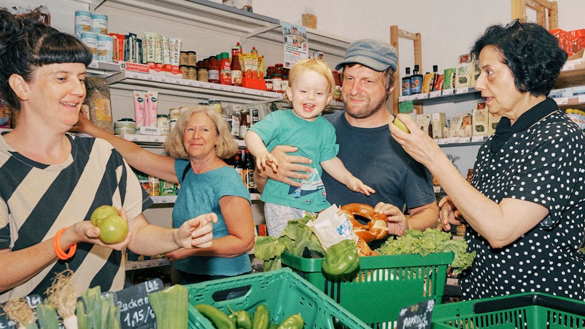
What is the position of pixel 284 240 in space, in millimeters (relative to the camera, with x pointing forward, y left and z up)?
(1634, 24, -241)

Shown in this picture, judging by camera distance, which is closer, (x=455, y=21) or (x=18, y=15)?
(x=18, y=15)

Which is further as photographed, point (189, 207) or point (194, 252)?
point (189, 207)

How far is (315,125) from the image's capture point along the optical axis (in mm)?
2550

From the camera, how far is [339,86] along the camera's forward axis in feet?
16.4

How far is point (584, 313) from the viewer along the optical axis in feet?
4.55

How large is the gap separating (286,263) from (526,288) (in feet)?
2.63

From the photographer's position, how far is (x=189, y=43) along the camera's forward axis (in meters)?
4.57

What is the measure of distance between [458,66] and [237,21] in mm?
1931

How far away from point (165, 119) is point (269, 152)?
5.49 ft

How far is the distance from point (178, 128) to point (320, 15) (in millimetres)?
3525

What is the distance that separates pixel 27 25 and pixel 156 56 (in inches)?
78.4

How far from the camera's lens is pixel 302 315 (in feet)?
4.33

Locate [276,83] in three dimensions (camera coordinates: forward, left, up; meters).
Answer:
(4.41, 0.13, 0.67)

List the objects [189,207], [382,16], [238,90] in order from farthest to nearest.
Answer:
[382,16]
[238,90]
[189,207]

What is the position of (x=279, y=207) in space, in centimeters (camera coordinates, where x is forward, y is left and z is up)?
(238, 6, -20)

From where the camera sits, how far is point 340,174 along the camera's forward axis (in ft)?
7.85

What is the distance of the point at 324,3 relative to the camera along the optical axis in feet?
20.0

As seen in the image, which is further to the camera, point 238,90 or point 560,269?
point 238,90

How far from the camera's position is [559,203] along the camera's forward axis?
5.36 ft

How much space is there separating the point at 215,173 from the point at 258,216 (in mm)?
2147

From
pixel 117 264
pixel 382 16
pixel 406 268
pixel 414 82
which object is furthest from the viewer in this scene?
pixel 382 16

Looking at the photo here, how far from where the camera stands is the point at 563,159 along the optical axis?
1654 mm
